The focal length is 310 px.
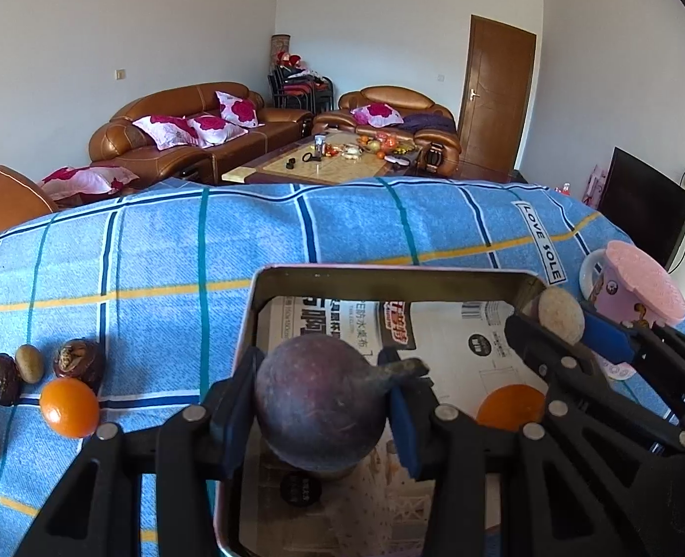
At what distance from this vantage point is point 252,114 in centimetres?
253.7

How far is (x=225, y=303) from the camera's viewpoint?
0.636 ft

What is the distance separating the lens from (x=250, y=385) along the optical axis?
91mm

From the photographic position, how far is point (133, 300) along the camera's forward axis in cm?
17.4

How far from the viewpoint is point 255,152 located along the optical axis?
2197 millimetres

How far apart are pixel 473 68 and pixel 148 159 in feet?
12.420

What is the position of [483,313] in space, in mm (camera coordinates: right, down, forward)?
(108, 27, 214)

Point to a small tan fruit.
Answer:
[29, 363]

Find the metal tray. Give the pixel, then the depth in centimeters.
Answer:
(250, 316), 14.5 centimeters

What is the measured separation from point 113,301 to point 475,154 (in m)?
4.326

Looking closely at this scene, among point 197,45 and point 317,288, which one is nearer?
point 317,288

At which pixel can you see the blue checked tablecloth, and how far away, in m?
(155, 247), 0.189 m

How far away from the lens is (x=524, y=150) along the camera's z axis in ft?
10.851

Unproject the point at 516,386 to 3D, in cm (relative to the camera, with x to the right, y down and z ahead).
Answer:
(9.4, 5.7, 13.5)

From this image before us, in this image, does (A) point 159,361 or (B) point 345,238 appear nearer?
(A) point 159,361

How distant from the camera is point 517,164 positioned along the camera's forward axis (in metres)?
3.511

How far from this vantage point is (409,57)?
119.93 inches

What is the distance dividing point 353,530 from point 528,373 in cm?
15.4

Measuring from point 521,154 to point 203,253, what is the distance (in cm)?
444.1

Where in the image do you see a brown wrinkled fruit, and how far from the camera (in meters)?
(80,359), 0.128 meters

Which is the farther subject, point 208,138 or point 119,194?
point 208,138

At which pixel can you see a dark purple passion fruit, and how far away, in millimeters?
(321,403), 81 millimeters
